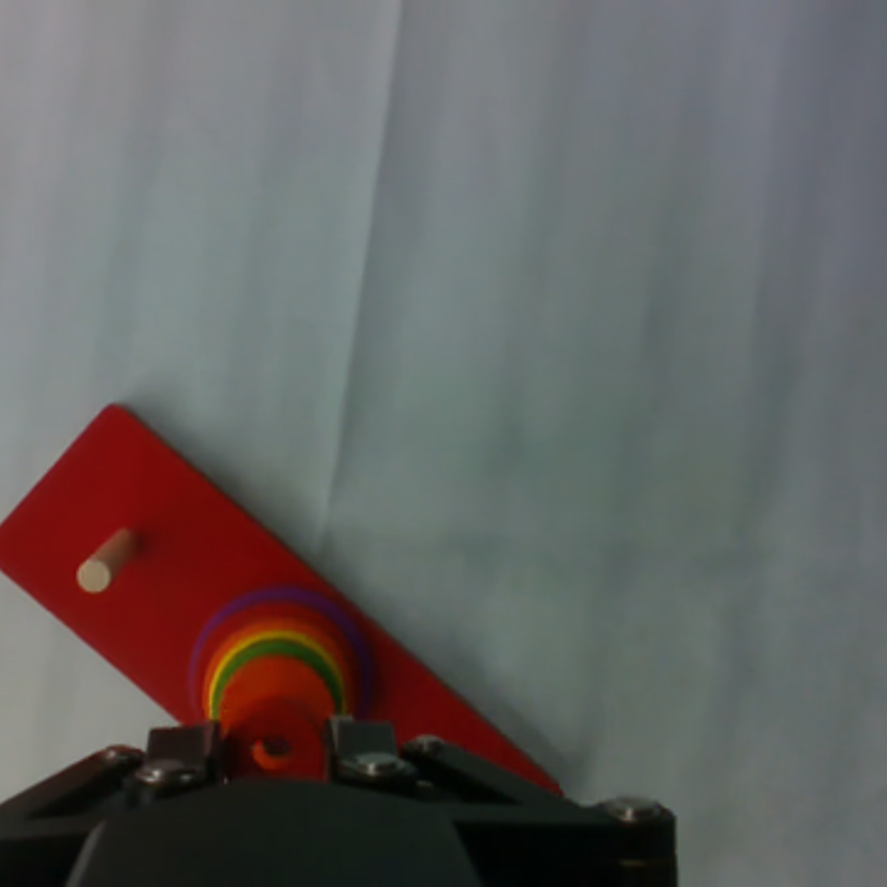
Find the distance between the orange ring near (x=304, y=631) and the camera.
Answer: 30.0cm.
